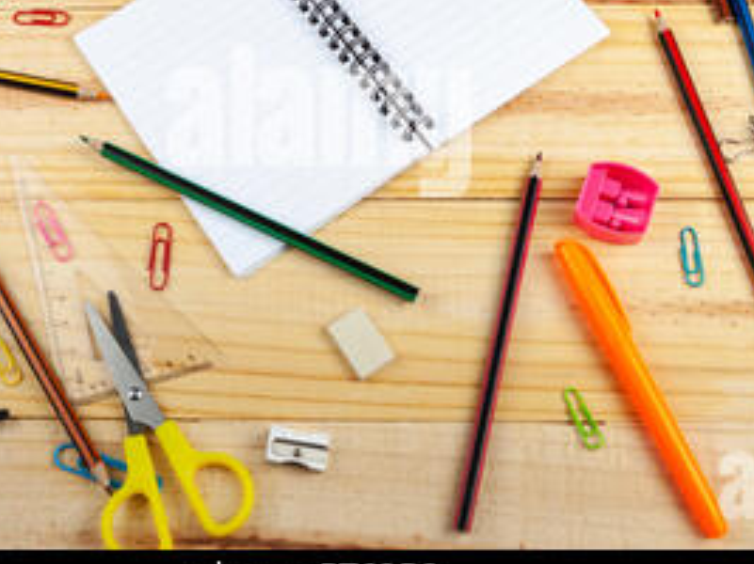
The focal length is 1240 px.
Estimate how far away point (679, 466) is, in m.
0.539
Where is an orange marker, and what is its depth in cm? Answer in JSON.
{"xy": [636, 379], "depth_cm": 54.5}
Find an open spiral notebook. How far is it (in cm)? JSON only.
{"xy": [337, 46], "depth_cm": 60.6}
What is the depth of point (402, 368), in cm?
56.4
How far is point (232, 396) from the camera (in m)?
0.561
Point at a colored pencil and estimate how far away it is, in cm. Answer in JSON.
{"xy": [498, 353], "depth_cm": 55.6}
